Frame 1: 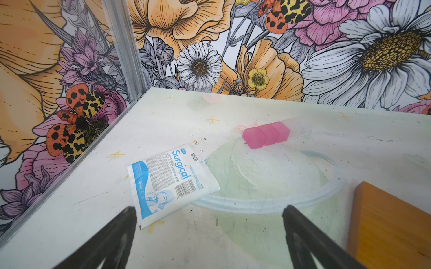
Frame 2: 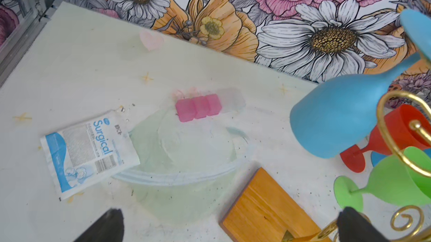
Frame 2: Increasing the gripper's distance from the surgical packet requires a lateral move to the right.
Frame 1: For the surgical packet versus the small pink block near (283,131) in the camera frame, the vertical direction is down.
